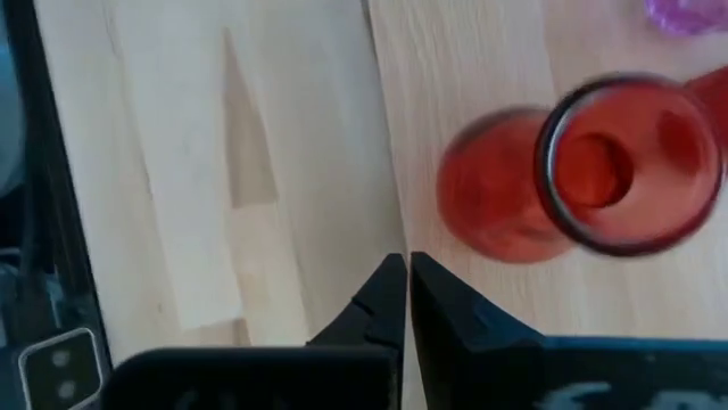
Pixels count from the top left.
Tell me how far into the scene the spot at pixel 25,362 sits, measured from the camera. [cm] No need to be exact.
Estimated at 19 centimetres.
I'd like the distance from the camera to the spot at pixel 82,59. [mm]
It's about 243 millimetres away.
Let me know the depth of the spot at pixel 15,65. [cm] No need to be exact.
Its depth is about 24 centimetres.
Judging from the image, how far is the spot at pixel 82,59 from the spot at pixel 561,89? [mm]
Somewhere around 298 millimetres.
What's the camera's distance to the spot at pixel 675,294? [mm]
Estimated at 185 millimetres.
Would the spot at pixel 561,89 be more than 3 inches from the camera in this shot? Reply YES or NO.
YES
